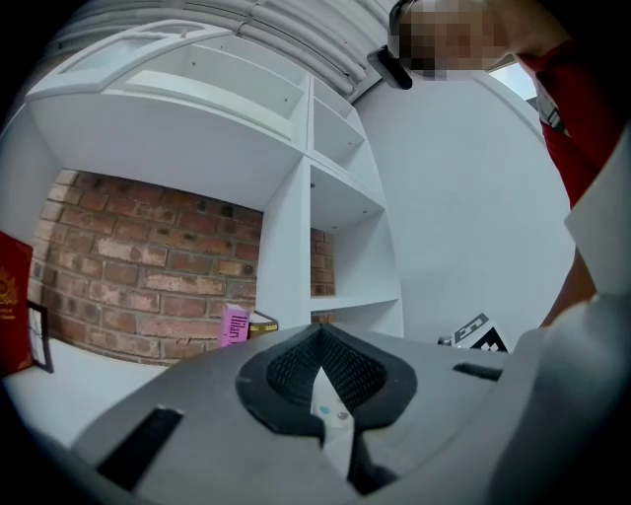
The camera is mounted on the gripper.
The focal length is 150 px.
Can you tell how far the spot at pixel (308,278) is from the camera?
The spot at pixel (308,278) sits about 19.2 cm away.

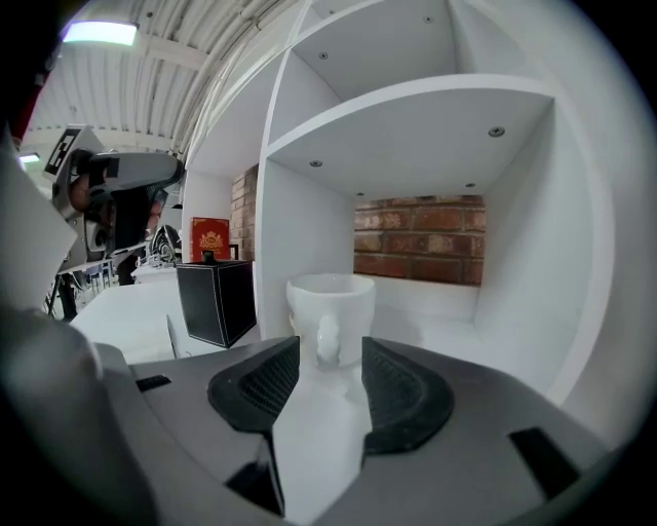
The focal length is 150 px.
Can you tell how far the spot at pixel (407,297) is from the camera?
The spot at pixel (407,297) sits about 29.6 cm away.

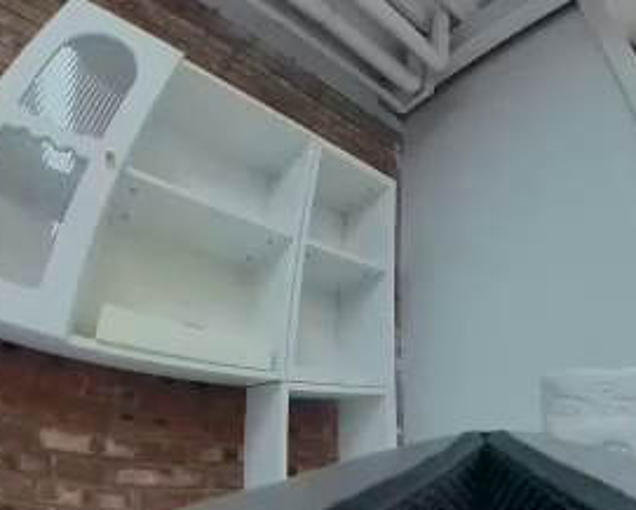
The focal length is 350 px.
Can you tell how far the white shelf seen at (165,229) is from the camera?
The white shelf seen at (165,229) sits about 90.3 cm away.

